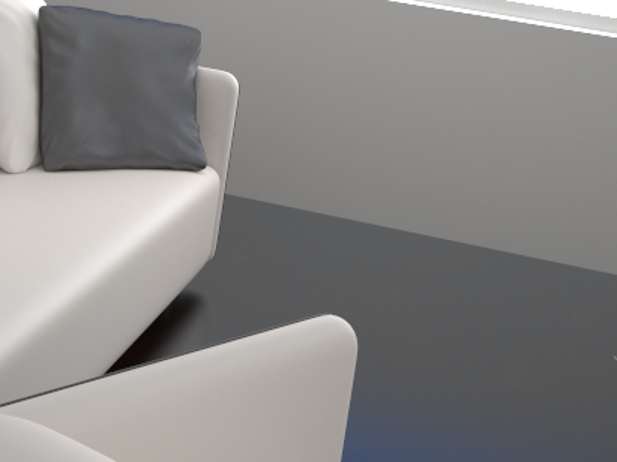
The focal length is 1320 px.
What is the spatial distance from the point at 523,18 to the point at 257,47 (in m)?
1.04

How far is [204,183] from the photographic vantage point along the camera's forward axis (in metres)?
3.87

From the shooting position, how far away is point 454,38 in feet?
16.5

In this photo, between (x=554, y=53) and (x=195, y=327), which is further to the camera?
(x=554, y=53)

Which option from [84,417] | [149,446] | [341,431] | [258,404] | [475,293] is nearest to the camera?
[84,417]

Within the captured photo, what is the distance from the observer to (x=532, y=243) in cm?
513

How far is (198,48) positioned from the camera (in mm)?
3992

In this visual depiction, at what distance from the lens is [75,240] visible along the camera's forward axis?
304 cm

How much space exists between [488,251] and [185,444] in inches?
141

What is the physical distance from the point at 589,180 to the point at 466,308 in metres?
0.96

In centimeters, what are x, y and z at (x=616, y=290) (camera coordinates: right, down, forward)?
(109, 20, 488)

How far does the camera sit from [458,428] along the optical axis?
3408 mm

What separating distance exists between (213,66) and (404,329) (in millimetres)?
1627

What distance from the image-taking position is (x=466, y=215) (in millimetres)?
5156

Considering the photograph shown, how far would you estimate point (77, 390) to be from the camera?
1519 millimetres

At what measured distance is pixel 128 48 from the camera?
3.86 meters

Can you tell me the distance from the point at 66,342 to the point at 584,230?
2.78 meters

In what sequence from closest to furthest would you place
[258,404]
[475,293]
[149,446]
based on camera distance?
1. [149,446]
2. [258,404]
3. [475,293]

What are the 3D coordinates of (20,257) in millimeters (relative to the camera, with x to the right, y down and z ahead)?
(-616, 56, 2860)

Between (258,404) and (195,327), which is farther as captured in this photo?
(195,327)

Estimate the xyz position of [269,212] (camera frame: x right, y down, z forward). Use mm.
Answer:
(-151, -74, 5161)

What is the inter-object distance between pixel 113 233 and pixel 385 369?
37.0 inches

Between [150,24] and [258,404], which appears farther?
[150,24]
